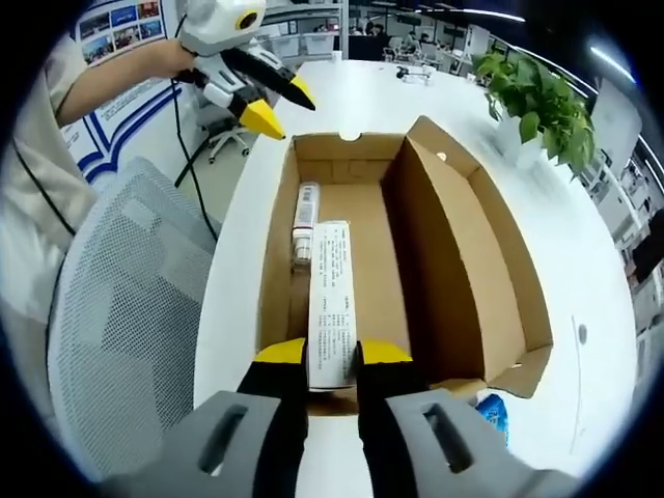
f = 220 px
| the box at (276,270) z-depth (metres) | 0.181 |
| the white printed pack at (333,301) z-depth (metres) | 0.130 |
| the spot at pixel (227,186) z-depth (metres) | 1.493 |
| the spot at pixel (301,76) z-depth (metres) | 0.777 |
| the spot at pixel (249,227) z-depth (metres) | 0.287 |
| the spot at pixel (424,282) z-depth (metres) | 0.208 |
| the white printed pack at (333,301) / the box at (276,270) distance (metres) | 0.071 |
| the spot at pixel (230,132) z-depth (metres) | 1.693 |
